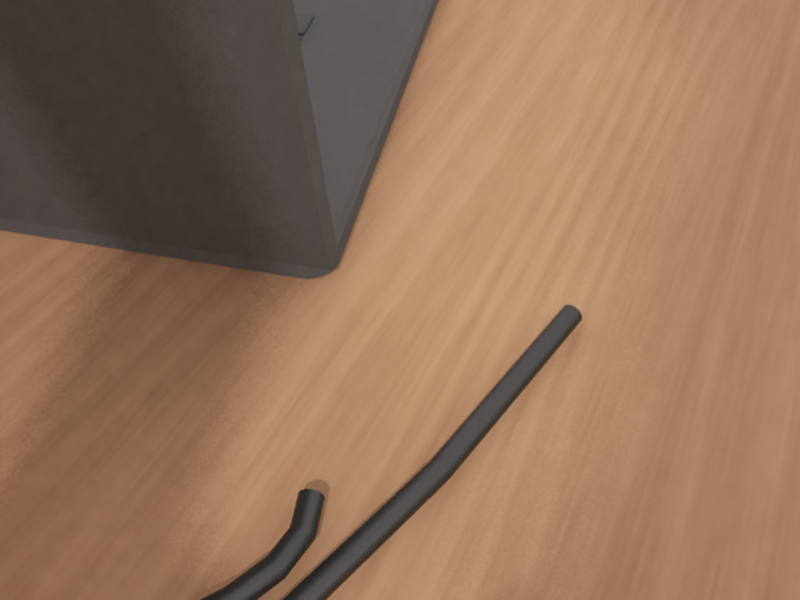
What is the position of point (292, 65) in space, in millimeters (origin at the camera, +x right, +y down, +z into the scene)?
(-22, -49, 167)

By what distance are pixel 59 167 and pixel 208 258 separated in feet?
0.159

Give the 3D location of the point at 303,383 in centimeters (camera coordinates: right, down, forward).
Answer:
(-2.6, 2.2, 21.5)

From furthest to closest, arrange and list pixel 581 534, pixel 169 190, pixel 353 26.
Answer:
pixel 353 26, pixel 169 190, pixel 581 534

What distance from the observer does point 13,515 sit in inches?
7.33

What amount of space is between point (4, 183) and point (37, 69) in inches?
2.30

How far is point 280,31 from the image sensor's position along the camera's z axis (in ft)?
0.517

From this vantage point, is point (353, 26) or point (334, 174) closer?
point (334, 174)

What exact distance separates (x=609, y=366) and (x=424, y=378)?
0.168 ft

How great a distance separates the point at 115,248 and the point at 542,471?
145mm

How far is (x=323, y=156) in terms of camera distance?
0.265 metres

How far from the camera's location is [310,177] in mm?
197

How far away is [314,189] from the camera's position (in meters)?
0.201

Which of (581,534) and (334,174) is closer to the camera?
(581,534)

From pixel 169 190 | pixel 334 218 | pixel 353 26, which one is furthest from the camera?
pixel 353 26

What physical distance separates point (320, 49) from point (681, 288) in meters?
0.166

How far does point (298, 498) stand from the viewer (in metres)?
0.185

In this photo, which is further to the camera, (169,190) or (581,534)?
(169,190)

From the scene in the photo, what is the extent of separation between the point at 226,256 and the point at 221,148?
2.04 inches

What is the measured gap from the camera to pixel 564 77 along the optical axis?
1.070ft

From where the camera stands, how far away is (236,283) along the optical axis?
0.789 ft

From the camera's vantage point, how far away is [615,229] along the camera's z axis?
0.261 meters

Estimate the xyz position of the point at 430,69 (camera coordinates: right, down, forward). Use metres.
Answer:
(0.012, -0.094, 0.329)
